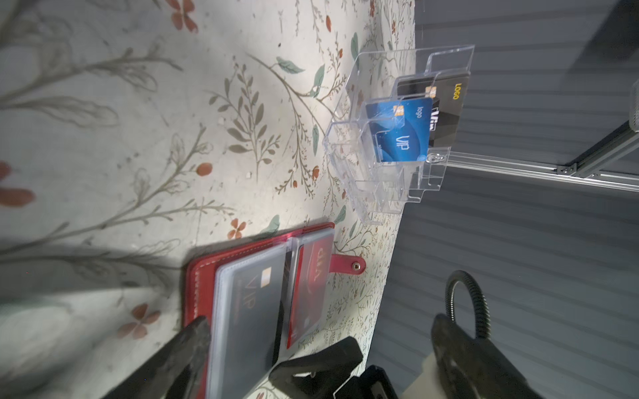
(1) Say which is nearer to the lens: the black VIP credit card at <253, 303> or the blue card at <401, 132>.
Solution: Should be the black VIP credit card.
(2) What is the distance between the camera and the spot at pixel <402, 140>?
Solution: Somewhere near 22.6cm.
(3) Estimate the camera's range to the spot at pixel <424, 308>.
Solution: Close to 72.9cm.
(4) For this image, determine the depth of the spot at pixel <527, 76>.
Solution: Somewhere near 46.1cm.
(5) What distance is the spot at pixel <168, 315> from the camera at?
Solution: Approximately 10.3cm.
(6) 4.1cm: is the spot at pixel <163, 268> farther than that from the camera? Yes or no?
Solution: yes
